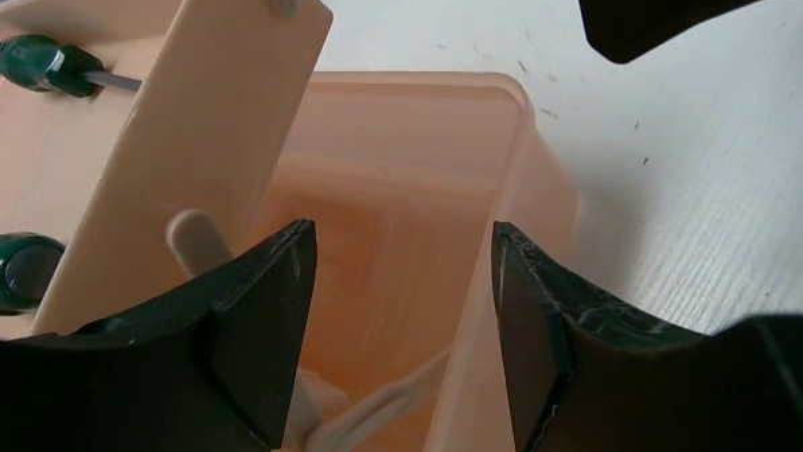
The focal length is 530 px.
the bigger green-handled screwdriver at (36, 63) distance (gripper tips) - 23.2 cm
